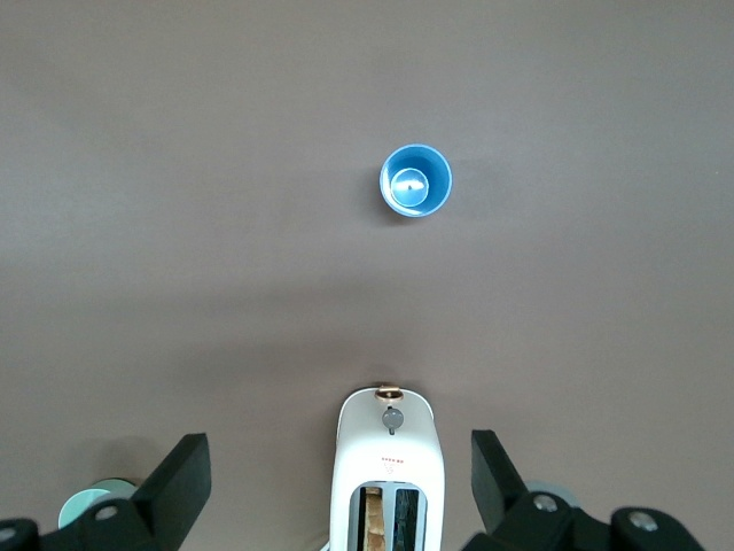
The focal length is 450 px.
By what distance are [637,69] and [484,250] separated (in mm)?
314

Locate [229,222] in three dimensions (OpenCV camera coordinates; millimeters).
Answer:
(-200, -79, 634)

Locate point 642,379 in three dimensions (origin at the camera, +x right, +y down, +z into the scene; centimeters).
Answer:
(40.2, 15.0, 64.7)

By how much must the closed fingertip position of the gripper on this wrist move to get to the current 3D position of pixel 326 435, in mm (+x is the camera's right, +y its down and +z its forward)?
(-55, 181, 510)

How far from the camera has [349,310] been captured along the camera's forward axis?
0.646m

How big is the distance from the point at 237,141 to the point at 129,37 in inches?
8.02

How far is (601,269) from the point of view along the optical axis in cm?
62.8

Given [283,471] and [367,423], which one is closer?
[367,423]

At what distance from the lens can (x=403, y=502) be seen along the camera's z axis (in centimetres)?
54.9

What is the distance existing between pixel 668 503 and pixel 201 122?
2.927ft

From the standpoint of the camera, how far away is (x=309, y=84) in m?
0.606

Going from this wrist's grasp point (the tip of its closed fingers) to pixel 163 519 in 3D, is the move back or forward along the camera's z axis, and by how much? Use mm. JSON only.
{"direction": "back", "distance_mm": 46}

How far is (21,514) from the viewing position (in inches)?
27.78

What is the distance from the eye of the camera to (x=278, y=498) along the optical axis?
691 millimetres

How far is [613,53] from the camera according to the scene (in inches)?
23.20

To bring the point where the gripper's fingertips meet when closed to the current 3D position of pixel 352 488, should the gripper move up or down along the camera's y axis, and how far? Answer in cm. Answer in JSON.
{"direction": "down", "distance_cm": 18.9}

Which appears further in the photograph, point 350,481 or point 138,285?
point 138,285

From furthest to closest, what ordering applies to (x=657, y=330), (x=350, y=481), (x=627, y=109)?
(x=657, y=330), (x=627, y=109), (x=350, y=481)

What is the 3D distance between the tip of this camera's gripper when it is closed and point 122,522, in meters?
0.078

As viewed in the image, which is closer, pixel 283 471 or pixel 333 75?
pixel 333 75

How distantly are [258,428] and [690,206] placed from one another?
27.66 inches

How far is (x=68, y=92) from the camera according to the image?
2.021ft

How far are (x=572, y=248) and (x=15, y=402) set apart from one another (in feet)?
2.850

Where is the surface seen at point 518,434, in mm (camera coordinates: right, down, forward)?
(224, 236, 664)

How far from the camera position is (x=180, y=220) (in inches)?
25.03

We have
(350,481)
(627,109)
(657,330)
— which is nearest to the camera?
(350,481)

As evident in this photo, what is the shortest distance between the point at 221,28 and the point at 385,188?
12.90 inches
